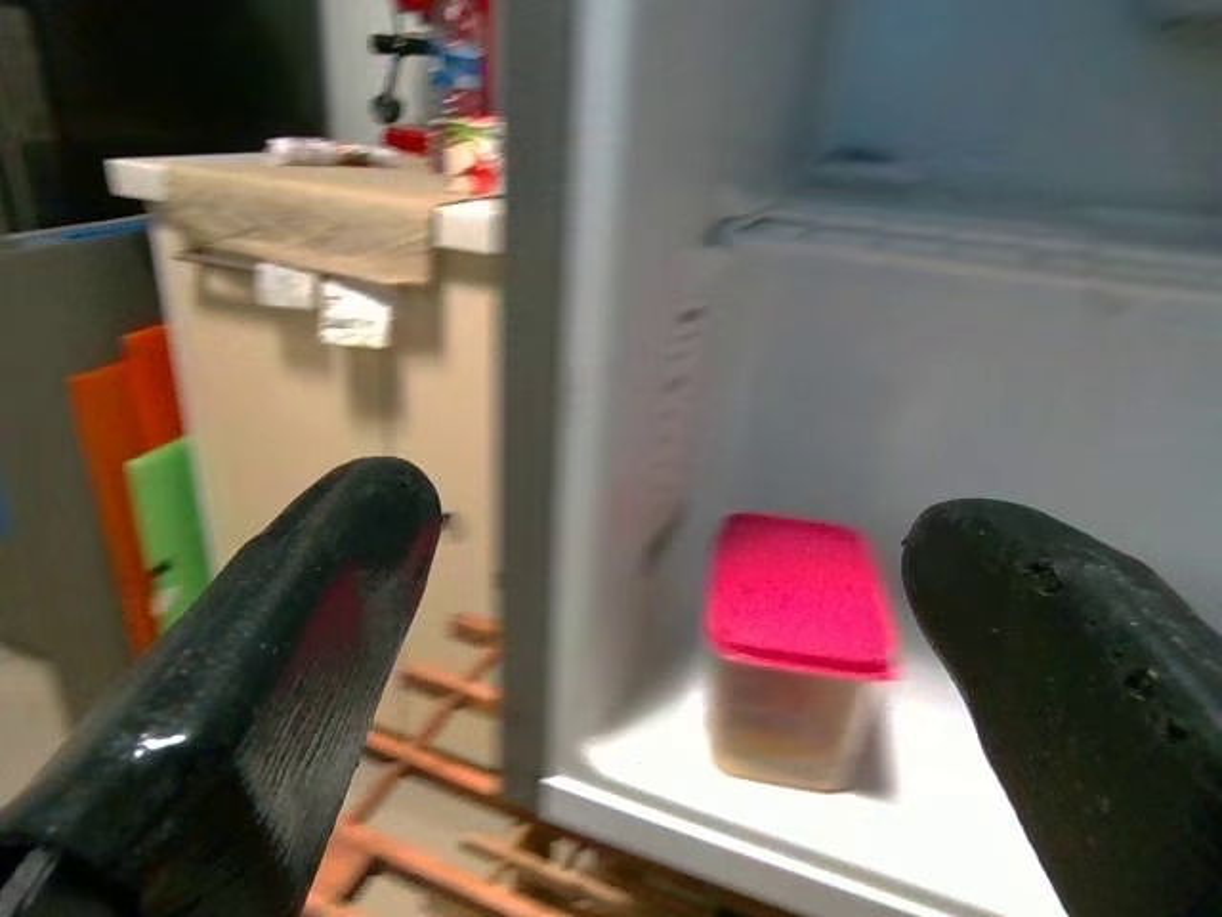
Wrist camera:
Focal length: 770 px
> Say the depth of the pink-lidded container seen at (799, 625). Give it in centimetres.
about 27 centimetres
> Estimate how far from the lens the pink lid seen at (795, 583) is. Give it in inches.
about 11 inches
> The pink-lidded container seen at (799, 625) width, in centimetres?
about 6 centimetres
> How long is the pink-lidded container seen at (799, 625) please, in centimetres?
about 10 centimetres
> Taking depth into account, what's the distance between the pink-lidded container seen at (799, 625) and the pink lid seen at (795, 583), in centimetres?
about 2 centimetres
